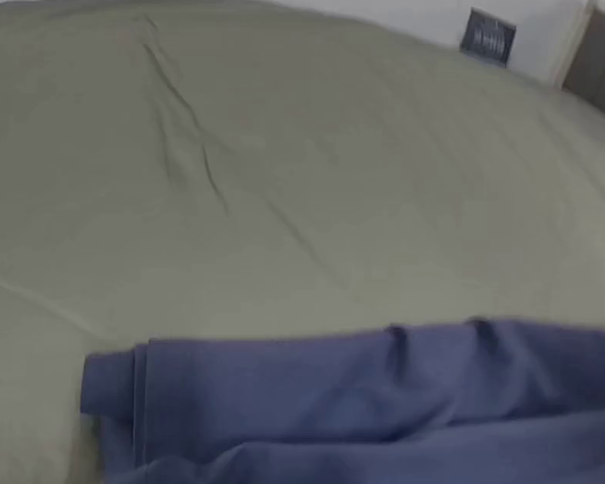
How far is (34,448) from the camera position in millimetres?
157

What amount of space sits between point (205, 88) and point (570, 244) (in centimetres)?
43.7

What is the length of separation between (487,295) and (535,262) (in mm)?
102

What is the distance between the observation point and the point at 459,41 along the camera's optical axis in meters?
1.226

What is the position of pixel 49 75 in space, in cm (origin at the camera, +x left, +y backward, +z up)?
(28.6, -44.8, 21.7)

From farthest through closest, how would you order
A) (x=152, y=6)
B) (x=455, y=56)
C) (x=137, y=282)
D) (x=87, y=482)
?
1. (x=455, y=56)
2. (x=152, y=6)
3. (x=137, y=282)
4. (x=87, y=482)

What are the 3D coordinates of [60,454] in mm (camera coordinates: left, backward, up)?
(109, -160, -94)

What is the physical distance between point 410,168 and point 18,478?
418 millimetres

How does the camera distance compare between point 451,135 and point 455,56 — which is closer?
point 451,135

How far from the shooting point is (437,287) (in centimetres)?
31.5

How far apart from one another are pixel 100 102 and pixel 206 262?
0.829 ft

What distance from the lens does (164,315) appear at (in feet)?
0.769

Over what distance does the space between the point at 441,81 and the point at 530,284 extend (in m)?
0.502

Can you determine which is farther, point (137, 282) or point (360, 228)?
point (360, 228)

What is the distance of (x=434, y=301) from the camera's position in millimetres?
304

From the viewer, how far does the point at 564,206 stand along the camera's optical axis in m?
0.513

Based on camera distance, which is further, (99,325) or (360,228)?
(360,228)

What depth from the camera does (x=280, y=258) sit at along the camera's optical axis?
0.959 ft

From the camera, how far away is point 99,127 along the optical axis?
36.9 cm

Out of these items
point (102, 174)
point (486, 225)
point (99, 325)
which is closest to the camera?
point (99, 325)

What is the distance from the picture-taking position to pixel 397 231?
35.2 cm

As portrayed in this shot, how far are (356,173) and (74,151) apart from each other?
0.246m

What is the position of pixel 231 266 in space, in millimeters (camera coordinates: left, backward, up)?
(45, -275, -15)
